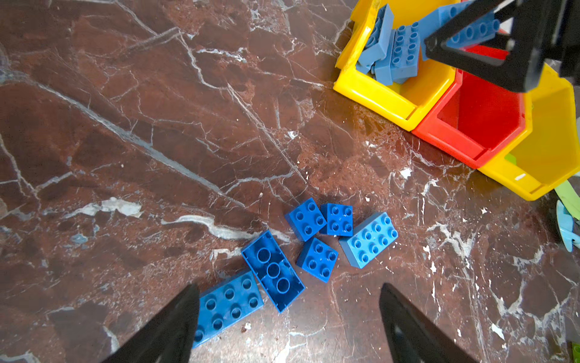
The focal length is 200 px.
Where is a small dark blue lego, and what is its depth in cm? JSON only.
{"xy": [264, 257], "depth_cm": 19.3}
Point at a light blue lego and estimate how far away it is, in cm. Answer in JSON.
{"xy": [375, 232], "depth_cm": 23.5}
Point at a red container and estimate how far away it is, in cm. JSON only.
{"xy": [474, 121], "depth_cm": 31.5}
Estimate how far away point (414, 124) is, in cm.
26.3
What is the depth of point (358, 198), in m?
0.260
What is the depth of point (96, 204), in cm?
18.0
